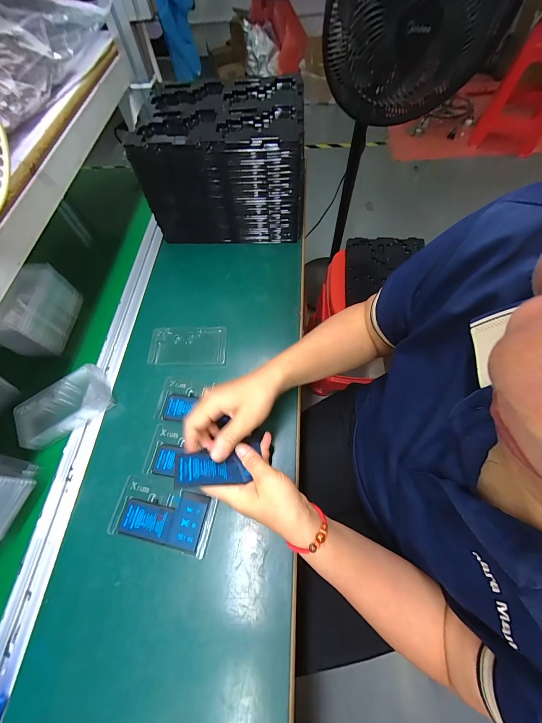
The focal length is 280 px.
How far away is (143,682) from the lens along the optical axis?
0.991 feet

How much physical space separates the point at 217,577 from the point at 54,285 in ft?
1.68

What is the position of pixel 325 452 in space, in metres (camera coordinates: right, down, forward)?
(0.100, 0.169, 0.520)

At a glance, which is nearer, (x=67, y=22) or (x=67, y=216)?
(x=67, y=22)

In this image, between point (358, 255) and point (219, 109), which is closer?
point (219, 109)

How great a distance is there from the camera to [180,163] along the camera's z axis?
0.45m

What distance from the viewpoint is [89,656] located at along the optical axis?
12.40 inches

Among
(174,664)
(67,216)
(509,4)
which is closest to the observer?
(174,664)

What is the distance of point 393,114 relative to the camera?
0.65 meters

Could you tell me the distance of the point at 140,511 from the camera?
36.4 cm

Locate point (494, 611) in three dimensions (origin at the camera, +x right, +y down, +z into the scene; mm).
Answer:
(168, 188, 211)

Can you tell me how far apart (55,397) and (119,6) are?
2.047 ft

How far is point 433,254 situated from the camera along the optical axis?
24.8 cm

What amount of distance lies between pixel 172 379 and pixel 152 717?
1.223ft

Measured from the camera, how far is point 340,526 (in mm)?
335

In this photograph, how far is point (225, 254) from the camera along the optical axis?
1.886 ft

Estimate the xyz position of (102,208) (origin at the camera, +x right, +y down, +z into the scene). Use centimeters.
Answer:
(-48.4, -43.9, 81.0)

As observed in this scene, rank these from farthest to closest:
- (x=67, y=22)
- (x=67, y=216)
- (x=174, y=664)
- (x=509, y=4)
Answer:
(x=67, y=216) → (x=509, y=4) → (x=67, y=22) → (x=174, y=664)

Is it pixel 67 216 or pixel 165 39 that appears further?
pixel 165 39

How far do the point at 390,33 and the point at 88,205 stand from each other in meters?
0.80

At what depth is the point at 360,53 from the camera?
54.1cm

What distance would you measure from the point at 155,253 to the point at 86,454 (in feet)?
1.28

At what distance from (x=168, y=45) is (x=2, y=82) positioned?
231.7 cm
